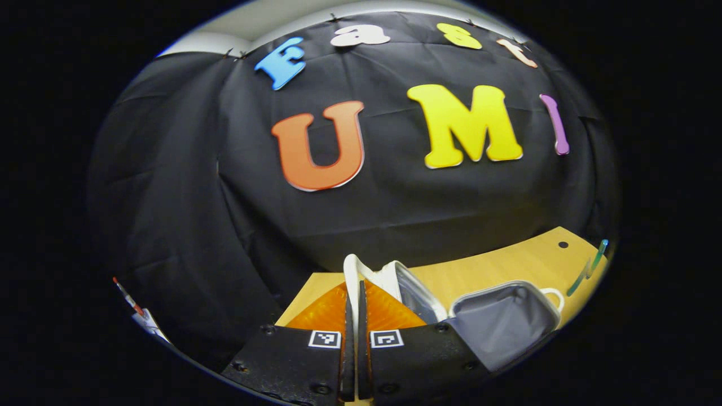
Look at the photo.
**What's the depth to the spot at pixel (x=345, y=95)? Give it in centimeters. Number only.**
43.5

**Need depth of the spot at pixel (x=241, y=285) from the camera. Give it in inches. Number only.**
17.2

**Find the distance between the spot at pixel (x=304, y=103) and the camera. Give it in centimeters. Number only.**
46.0

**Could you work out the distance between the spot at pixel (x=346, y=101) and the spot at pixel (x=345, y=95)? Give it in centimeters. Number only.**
2.6

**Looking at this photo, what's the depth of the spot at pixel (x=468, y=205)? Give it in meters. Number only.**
0.437

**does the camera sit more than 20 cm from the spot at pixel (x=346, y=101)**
Yep

